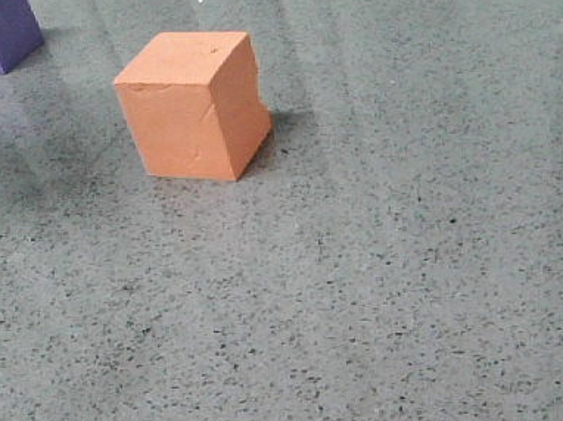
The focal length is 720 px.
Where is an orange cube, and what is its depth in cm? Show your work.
Pixel: (196, 114)
Opposite edges: (174, 33), (212, 176)
Apparent size = √((212 − 174)² + (176 − 33)²) = 148 px
Physical size ≈ 8.8 cm
Depth = focal length × physical size / apparent size = 720 × 8.8 / 148 = 42.8 cm
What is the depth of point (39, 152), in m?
0.49
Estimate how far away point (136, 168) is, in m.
0.45
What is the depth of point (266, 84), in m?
0.51
